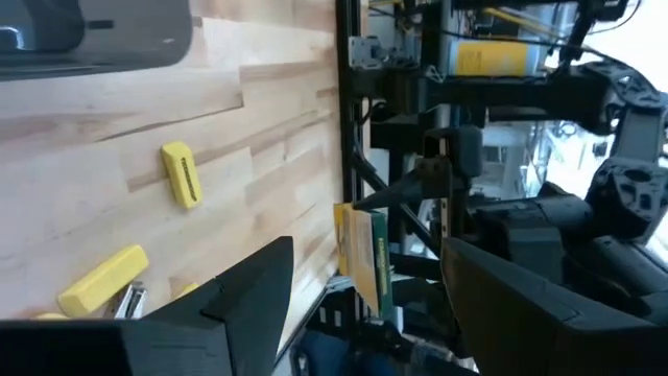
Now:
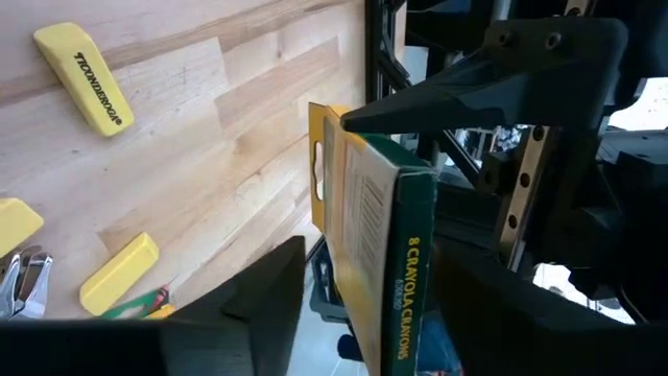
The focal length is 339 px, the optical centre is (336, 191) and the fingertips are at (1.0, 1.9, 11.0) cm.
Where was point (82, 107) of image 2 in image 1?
[178, 189]
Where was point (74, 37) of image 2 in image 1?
[182, 148]
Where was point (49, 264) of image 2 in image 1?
[144, 295]
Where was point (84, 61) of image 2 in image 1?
[184, 161]
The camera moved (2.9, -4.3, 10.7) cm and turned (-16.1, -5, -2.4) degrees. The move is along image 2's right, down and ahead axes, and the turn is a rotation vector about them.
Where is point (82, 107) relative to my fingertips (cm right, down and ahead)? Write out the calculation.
In image 1: (178, 189)
Lens distortion: small
Without the rotation = (178, 189) rotated by (16.1, 5, 2.4) degrees = (209, 87)
Disparity in x = 209 - 82 = 127 px
Pixels from centre = 209 - 336 = -127 px
Depth = (focal length * move right - pixels from centre * move ahead) / disparity = (339 * 2.9 - (-127) * 10.7) / 127 = (983.1 - (-1358.9)) / 127 = 2342 / 127 = 18.4 cm
Right of the camera: about -14.0 cm
Down from the camera: about -4.6 cm
From the fingertips = (right, down, depth) - fingertips = (-14.0, -4.6, 18.4) - (1.0, 1.9, 11.0) = (-15.0, -6.5, 7.4) cm
If I closed now, would that point be between the fingertips? no
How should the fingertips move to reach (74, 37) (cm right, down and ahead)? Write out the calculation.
In image 1: (182, 148)
Lens distortion: small
Without the rotation = (182, 148) rotated by (16.1, 5, 2.4) degrees = (210, 42)
Disparity in x = 210 - 74 = 136 px
Pixels from centre = 210 - 336 = -126 px
Depth = (focal length * move right - pixels from centre * move ahead) / disparity = (339 * 2.9 - (-126) * 10.7) / 136 = (983.1 - (-1348.2)) / 136 = 2331.3 / 136 = 17.1 cm
Right of the camera: about -13.4 cm
Down from the camera: about -7.9 cm
From the fingertips = (right, down, depth) - fingertips = (-13.4, -7.9, 17.1) - (1.0, 1.9, 11.0) = (-14.4, -9.8, 6.1) cm
If I closed now, would that point be between the fingertips? no
